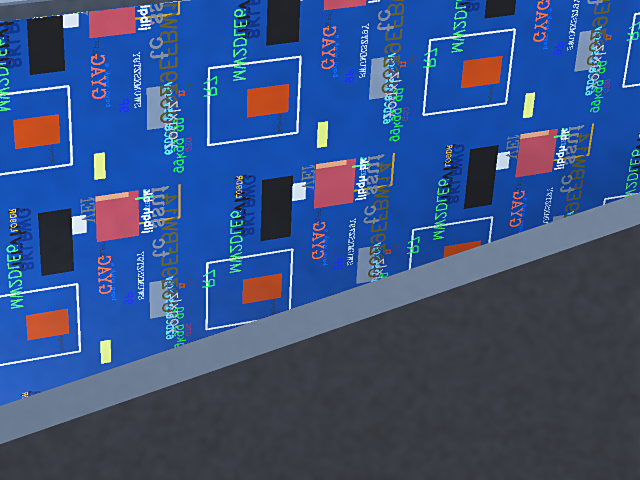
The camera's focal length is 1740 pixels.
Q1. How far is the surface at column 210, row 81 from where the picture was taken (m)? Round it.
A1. Approximately 0.87 meters

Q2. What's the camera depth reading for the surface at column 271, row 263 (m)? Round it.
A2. Approximately 0.95 meters

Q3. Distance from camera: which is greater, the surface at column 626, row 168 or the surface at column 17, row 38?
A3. The surface at column 626, row 168

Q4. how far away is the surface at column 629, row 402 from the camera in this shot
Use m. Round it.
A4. Approximately 0.85 meters

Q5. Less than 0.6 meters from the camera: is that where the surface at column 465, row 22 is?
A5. No

